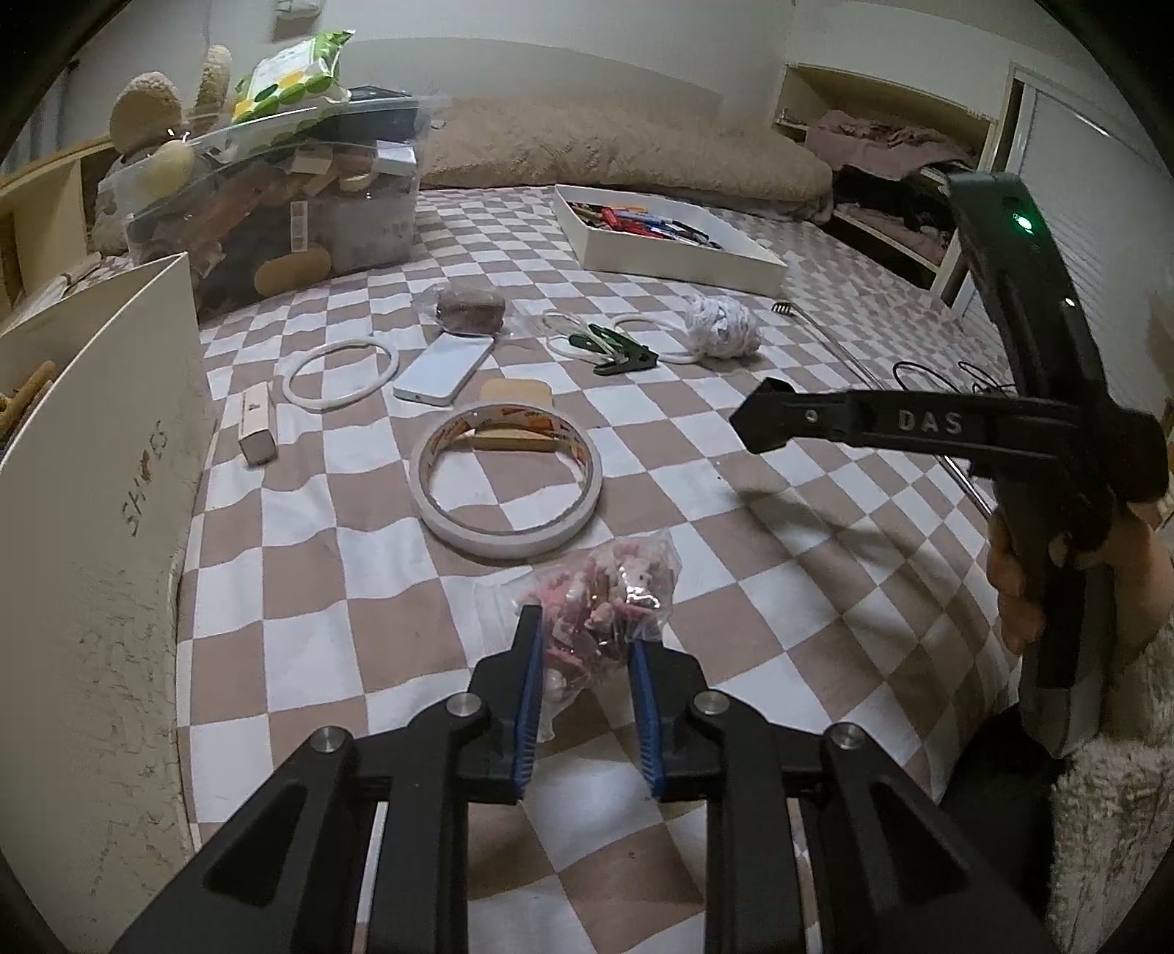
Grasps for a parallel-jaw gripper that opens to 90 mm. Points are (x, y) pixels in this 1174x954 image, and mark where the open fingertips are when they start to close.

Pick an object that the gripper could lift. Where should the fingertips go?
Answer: [[230, 436], [292, 415]]

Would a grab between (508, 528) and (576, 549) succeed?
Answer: No

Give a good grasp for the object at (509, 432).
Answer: [[525, 514], [561, 564]]

